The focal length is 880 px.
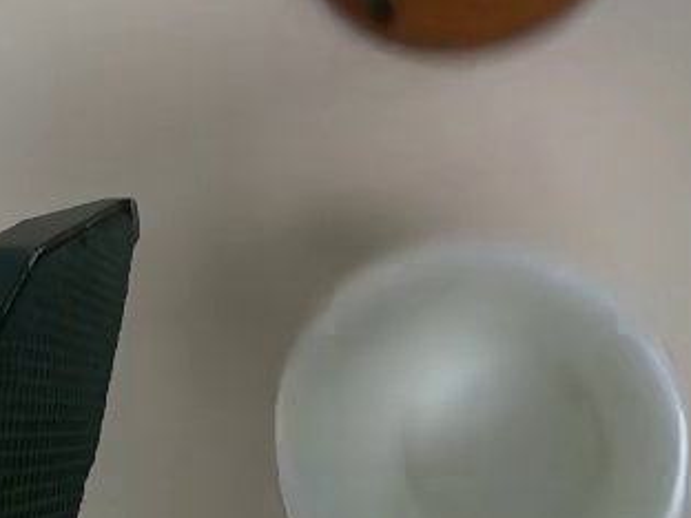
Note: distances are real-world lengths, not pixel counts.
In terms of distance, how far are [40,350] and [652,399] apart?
122 millimetres

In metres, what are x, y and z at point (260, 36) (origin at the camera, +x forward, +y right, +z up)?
(0.288, -0.029, 0.075)

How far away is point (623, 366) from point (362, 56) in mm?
144

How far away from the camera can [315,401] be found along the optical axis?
0.598 ft

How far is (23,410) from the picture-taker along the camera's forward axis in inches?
2.85

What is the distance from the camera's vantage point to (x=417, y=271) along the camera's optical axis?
0.603ft

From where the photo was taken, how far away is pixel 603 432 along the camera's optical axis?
0.200 meters

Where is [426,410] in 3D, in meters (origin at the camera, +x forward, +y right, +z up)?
(0.225, 0.020, -0.038)

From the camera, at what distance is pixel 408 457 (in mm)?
224

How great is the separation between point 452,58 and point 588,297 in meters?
0.123

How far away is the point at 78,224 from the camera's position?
0.289ft

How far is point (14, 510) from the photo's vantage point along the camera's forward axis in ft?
0.235

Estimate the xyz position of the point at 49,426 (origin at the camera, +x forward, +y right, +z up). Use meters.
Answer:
(0.078, -0.026, -0.015)

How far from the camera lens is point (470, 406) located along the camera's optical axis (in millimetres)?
224

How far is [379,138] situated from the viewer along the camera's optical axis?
10.75 inches
